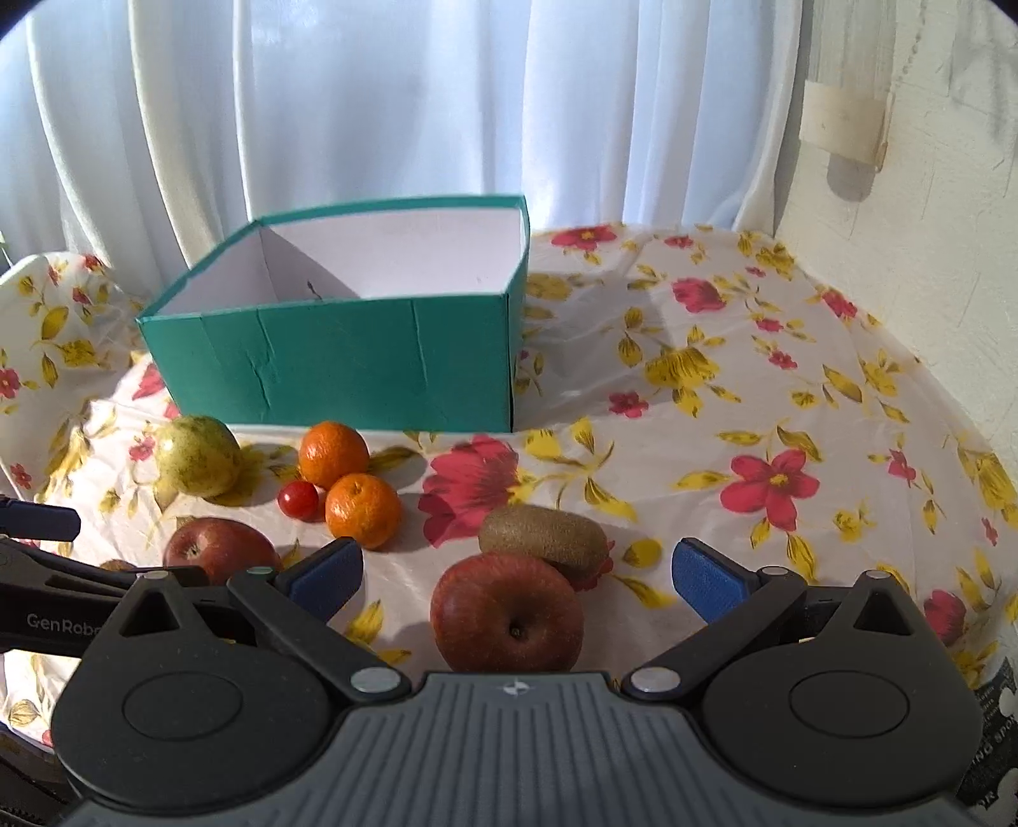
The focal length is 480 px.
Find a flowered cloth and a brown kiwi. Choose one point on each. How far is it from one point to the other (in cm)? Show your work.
Flowered cloth: at (698, 389), depth ~ 36.8 cm
Brown kiwi: at (567, 541), depth ~ 22.5 cm
Difference in the image plane ~ 15.2 cm
Depth difference = 36.8 - 22.5 = 14.3 cm
Distance = sqrt(difference in the image plane**2 + depth difference**2) = sqrt(15.2**2 + 14.3**2) = 20.9 cm
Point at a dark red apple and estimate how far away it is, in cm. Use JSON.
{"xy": [503, 612], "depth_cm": 18.4}
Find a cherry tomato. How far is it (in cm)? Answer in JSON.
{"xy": [298, 498], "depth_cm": 26.9}
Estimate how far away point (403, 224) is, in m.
0.424
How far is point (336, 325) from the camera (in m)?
0.267
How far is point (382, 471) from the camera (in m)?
0.309
